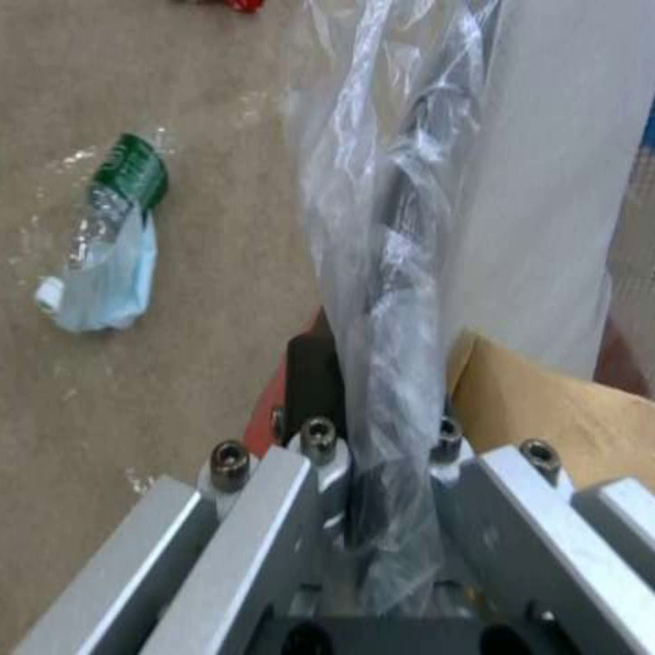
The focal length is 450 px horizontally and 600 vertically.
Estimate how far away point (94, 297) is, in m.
0.382
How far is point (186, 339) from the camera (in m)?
0.447
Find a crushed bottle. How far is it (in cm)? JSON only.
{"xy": [114, 232], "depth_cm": 39.7}
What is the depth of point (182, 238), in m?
0.484
